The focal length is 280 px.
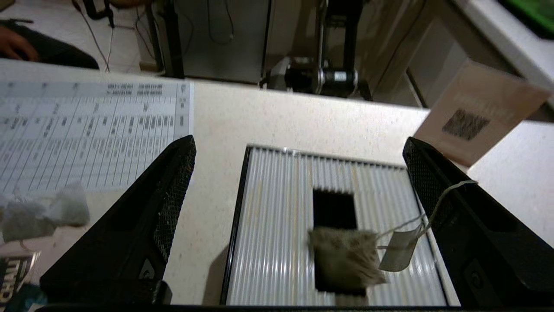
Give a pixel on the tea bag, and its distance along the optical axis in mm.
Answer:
(346,257), 165 mm

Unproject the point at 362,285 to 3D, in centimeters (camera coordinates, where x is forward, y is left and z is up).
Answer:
(16.3, -4.9, -7.2)

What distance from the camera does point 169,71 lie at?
1.384 meters

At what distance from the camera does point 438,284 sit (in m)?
0.170

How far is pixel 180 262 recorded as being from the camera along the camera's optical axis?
30.2 cm

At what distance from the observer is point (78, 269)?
0.066m

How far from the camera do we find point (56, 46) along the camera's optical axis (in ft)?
2.901

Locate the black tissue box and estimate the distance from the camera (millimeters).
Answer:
[268, 242], 170 millimeters

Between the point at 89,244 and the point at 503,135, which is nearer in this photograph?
the point at 89,244

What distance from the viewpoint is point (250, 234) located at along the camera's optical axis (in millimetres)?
171

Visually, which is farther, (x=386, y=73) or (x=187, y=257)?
(x=386, y=73)

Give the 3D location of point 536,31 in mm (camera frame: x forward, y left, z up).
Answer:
(837, -772, 384)

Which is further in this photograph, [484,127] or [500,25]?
[500,25]

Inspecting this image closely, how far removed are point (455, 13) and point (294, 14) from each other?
2.833 feet

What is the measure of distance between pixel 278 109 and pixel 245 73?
1.560 metres

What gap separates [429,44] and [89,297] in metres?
1.436

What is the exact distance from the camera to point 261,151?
21.5 centimetres

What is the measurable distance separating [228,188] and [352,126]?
0.771 ft

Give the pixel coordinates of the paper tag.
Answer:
(398, 251)

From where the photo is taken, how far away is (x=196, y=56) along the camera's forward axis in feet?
5.941
